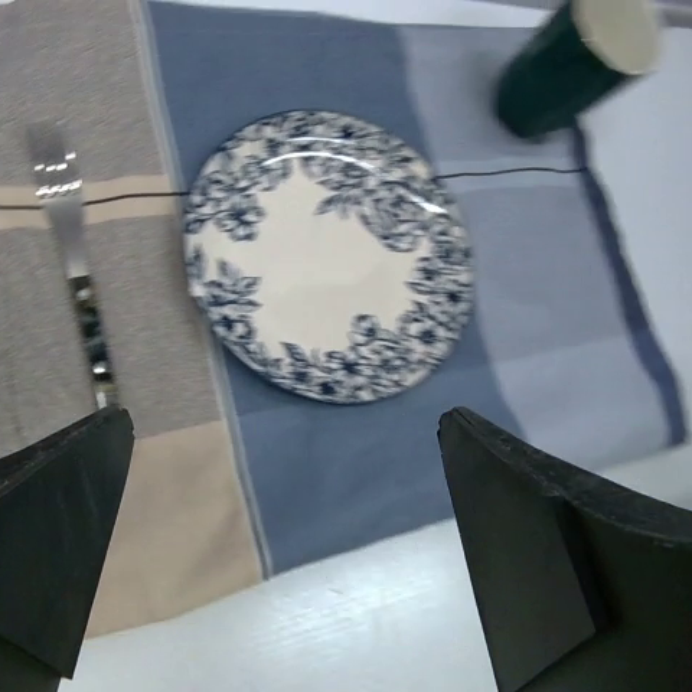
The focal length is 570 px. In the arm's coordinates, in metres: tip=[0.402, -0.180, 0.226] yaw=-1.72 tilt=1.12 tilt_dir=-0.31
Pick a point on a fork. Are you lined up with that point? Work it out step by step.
Fork: at (72, 274)
Going straight down, the gripper lands at: (191, 448)
Error right in the image ≈ -0.077 m
Error up in the image ≈ 0.106 m
Image right, in the arm's axes = (cos(yaw), sin(yaw)) = (cos(-1.72), sin(-1.72)) = (-0.149, -0.989)
Image up, in the arm's axes = (-sin(yaw), cos(yaw)) = (0.989, -0.149)
Move = error right × image right + error up × image up = -0.077 × (-0.149, -0.989) + 0.106 × (0.989, -0.149) = (0.116, 0.060) m
Target = tip + move = (0.402, -0.180) + (0.116, 0.060) = (0.518, -0.120) m
Length of the move = √(0.116² + 0.060²) = 0.131 m
Lined up (within 0.02 m)? 0.131 ≥ 0.02, so no
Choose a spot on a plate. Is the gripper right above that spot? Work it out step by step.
Plate: at (329, 253)
Going straight down, the gripper lands at: (191, 448)
Error right in the image ≈ 0.095 m
Error up in the image ≈ 0.141 m
Image right, in the arm's axes = (cos(yaw), sin(yaw)) = (cos(-1.72), sin(-1.72)) = (-0.149, -0.989)
Image up, in the arm's axes = (-sin(yaw), cos(yaw)) = (0.989, -0.149)
Move = error right × image right + error up × image up = 0.095 × (-0.149, -0.989) + 0.141 × (0.989, -0.149) = (0.125, -0.115) m
Target = tip + move = (0.402, -0.180) + (0.125, -0.115) = (0.527, -0.295) m
Length of the move = √(0.125² + (-0.115)²) = 0.170 m
Lined up (within 0.02 m)? 0.170 ≥ 0.02, so no
